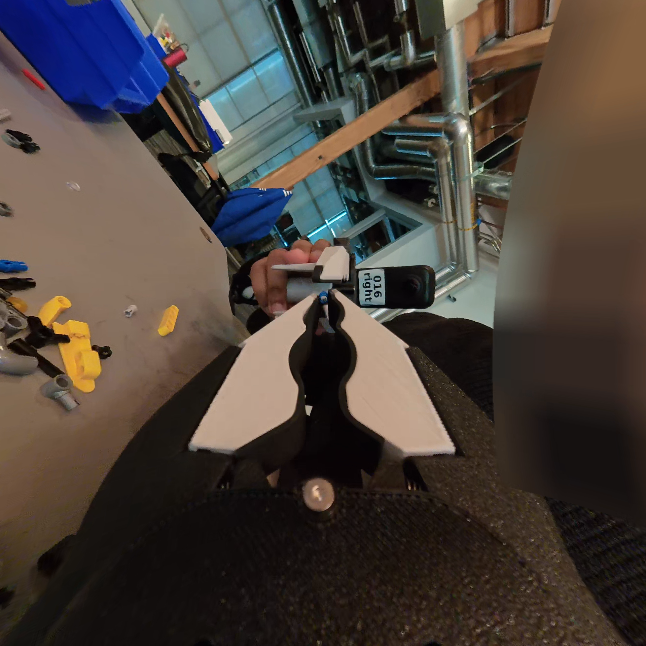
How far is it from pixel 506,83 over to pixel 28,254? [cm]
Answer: 366.6 centimeters
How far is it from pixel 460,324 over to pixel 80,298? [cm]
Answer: 39.5 centimeters
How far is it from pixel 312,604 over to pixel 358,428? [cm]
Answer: 3.4 centimeters
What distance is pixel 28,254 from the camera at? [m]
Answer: 0.148 meters
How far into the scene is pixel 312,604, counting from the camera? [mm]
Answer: 40 millimeters
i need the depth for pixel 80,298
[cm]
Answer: 16.4 centimeters
